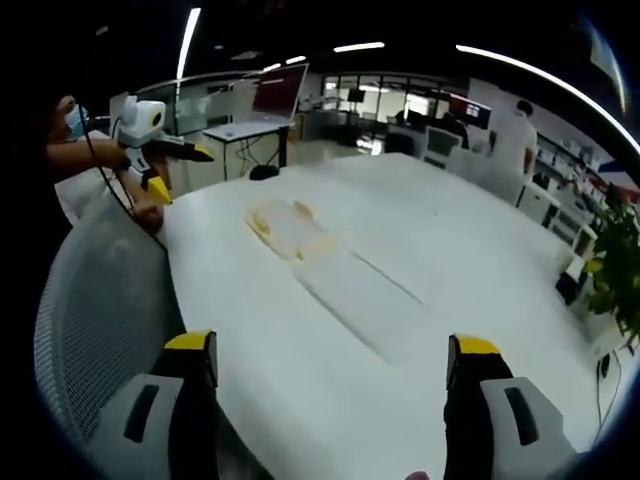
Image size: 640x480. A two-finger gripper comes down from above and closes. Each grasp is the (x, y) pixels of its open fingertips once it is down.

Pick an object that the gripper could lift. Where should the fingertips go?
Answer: [[288, 209], [317, 221]]

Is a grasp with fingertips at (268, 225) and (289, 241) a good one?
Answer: No

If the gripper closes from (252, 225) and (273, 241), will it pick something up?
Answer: Yes

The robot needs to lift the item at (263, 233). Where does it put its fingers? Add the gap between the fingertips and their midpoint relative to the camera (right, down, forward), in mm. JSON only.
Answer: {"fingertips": [[251, 237], [272, 227]], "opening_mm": 47, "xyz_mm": [-121, -19, 373]}

